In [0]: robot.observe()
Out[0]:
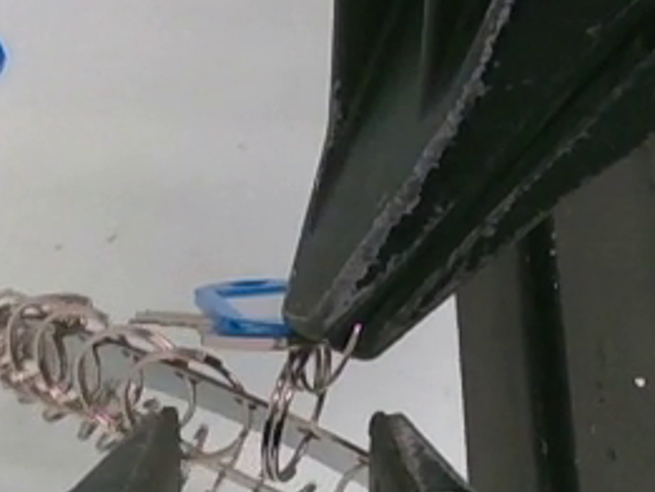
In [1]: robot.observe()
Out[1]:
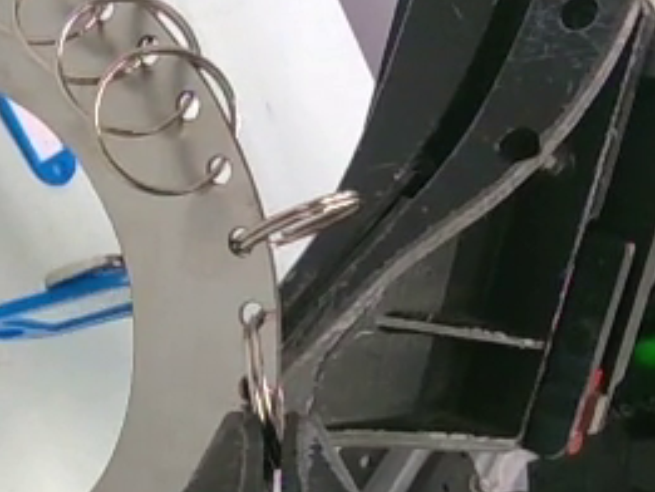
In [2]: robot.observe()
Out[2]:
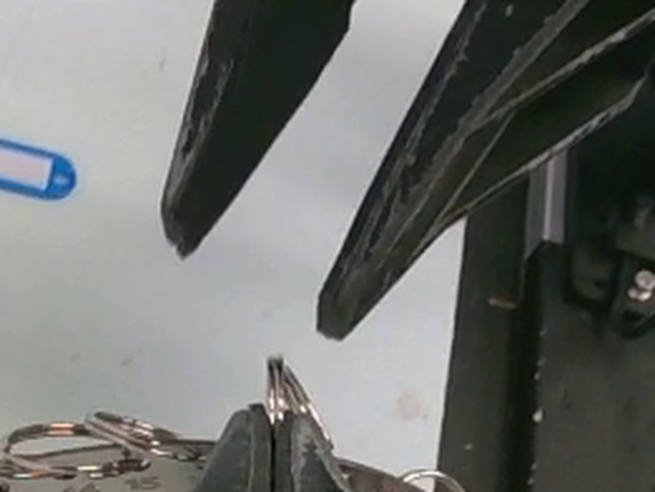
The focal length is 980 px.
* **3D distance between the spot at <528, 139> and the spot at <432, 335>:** 27.3 centimeters
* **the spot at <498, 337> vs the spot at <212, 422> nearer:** the spot at <212, 422>
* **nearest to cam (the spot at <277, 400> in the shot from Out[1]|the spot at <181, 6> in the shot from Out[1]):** the spot at <277, 400> in the shot from Out[1]
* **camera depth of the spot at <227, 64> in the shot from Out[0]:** 40.9 centimeters
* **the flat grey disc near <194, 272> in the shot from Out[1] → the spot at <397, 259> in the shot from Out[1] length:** 4.4 centimeters
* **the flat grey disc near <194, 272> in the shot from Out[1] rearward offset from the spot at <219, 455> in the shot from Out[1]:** 3.0 centimeters
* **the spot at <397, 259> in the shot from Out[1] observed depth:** 18.0 centimeters
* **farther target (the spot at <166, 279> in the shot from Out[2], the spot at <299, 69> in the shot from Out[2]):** the spot at <166, 279> in the shot from Out[2]
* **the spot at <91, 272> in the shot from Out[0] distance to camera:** 36.6 centimeters
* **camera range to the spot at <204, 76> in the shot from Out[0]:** 40.5 centimeters
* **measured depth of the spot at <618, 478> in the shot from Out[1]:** 45.3 centimeters
